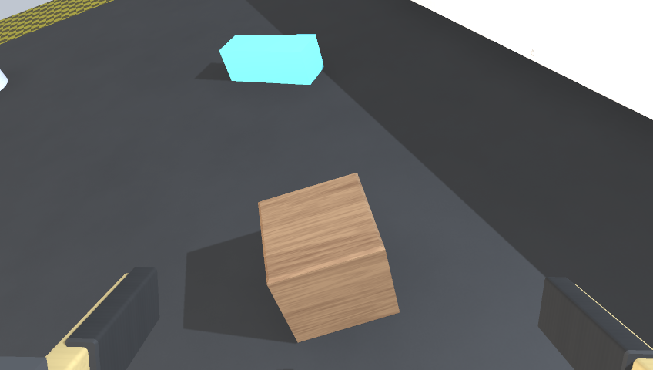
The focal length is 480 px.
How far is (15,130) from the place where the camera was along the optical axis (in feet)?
1.501

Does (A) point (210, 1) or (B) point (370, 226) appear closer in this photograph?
(B) point (370, 226)

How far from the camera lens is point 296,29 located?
47.7 cm

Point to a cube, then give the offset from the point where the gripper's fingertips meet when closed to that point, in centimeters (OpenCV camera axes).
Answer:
(326, 258), offset (-0.7, -0.1, 6.5)

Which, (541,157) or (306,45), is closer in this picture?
(541,157)

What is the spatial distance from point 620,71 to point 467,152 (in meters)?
0.100

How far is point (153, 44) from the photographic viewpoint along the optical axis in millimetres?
535

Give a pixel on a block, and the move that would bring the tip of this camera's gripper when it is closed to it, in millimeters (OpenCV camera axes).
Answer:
(272,58), offset (-50, -133, 262)

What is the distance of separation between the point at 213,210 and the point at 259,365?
11.7 cm

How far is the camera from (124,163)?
0.373 m

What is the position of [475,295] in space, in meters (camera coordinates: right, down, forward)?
(0.069, 0.051, 0.222)

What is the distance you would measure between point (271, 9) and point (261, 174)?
0.279 meters

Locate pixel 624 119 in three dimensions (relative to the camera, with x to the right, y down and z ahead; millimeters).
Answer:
(176, -39, 283)

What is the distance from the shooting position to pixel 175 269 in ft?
0.912

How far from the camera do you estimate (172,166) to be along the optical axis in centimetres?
35.5

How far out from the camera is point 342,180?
22.6 cm

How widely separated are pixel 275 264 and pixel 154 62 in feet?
1.229

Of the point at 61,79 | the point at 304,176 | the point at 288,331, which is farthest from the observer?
the point at 61,79

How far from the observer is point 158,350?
241 mm
